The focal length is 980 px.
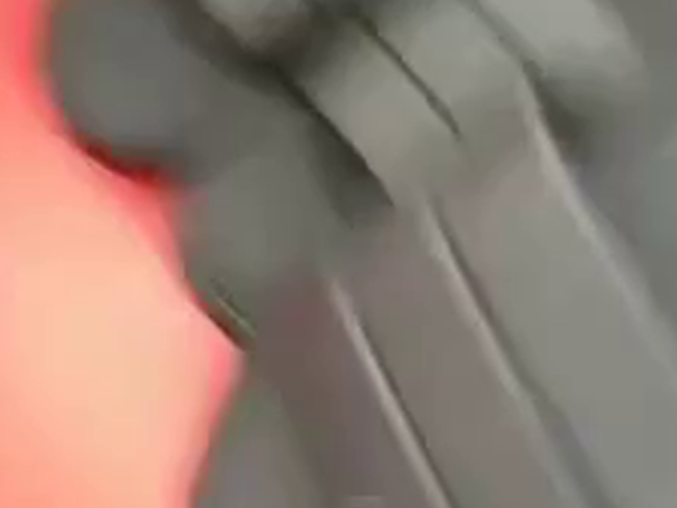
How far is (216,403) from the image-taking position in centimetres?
29.5

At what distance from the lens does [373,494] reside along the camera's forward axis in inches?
8.02

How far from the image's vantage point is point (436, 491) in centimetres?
19.5

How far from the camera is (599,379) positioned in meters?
0.181

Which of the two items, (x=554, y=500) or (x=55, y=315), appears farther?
(x=55, y=315)

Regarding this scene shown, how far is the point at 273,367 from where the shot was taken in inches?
8.84

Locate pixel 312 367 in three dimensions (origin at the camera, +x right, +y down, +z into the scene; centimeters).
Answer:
(-0.5, 2.5, 21.5)

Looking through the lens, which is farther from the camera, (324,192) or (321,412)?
(324,192)

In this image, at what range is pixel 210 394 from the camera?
0.296 metres

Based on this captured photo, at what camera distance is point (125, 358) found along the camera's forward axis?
305mm

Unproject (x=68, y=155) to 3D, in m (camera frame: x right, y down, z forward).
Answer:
(-0.085, -0.030, 0.329)

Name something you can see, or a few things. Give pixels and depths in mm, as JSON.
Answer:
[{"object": "ribbed slide", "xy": [388, 273], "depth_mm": 204}]

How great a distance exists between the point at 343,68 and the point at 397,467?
136mm

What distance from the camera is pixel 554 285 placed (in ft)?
0.614

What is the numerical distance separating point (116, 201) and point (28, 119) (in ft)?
0.139

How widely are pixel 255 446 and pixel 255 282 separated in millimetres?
65

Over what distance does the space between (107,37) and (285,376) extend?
147 millimetres
